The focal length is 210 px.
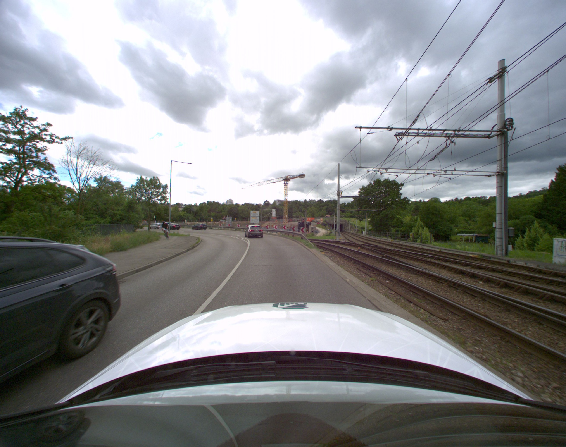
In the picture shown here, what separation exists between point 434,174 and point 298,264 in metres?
10.00

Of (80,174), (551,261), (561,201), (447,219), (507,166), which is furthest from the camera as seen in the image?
(447,219)

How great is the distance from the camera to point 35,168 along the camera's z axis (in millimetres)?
21898

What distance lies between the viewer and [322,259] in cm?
997

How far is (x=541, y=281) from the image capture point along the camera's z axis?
650 centimetres

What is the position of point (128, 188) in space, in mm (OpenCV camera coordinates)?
(-25740, -5475, 34303)

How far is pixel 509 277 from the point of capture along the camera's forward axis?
281 inches

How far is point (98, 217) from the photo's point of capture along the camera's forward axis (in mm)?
22245

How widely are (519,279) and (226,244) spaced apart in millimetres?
17577

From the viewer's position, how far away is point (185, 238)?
83.6 ft

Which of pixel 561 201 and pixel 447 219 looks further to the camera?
pixel 447 219

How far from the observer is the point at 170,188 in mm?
31906

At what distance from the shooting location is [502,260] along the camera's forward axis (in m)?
11.0

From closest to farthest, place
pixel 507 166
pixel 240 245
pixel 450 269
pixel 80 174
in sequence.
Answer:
pixel 450 269, pixel 507 166, pixel 240 245, pixel 80 174

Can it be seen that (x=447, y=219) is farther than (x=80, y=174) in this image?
Yes

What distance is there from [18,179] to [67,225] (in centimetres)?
1661

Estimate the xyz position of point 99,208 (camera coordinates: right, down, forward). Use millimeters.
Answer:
(-20195, -1505, 22772)

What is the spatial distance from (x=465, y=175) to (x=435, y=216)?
226 feet

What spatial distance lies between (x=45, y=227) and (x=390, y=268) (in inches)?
649

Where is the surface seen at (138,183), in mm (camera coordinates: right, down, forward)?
(-24278, -6302, 34561)

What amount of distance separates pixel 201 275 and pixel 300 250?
7321mm

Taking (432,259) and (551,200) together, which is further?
(551,200)

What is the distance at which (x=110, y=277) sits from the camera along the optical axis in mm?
3037
